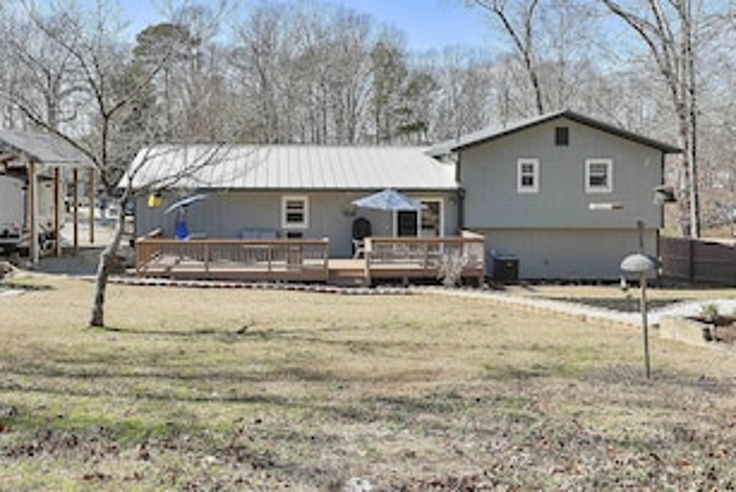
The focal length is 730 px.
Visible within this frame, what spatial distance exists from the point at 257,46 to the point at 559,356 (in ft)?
110

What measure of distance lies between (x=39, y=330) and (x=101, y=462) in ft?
17.9

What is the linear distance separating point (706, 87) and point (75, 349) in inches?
1141

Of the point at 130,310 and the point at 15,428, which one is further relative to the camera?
the point at 130,310

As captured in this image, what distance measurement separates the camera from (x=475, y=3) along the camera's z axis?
32.3 meters

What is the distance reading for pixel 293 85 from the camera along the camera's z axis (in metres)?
40.0

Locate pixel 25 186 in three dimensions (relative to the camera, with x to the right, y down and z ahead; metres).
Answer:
(-10.14, -1.77, 20.59)

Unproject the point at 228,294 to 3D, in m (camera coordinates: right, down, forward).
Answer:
(-3.23, 1.07, 16.68)

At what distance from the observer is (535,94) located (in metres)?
32.5

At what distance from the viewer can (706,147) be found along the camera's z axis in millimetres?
43834

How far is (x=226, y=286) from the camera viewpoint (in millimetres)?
17917

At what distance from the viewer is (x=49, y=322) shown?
34.6 ft

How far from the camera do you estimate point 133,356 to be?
861cm

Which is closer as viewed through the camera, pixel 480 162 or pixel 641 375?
pixel 641 375

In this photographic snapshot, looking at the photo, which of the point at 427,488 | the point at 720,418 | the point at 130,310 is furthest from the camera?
the point at 130,310

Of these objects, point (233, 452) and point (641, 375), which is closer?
point (233, 452)

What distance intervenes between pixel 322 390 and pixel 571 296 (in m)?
12.6

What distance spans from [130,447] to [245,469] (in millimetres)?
956

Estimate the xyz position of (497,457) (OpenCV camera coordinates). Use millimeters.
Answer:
(932, 1551, 5767)

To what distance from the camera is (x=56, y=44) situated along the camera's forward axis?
33.5 feet

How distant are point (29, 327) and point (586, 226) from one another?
54.6ft

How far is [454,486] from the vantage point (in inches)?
203

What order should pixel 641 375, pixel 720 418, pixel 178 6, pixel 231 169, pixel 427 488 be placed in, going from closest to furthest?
pixel 427 488
pixel 720 418
pixel 641 375
pixel 178 6
pixel 231 169
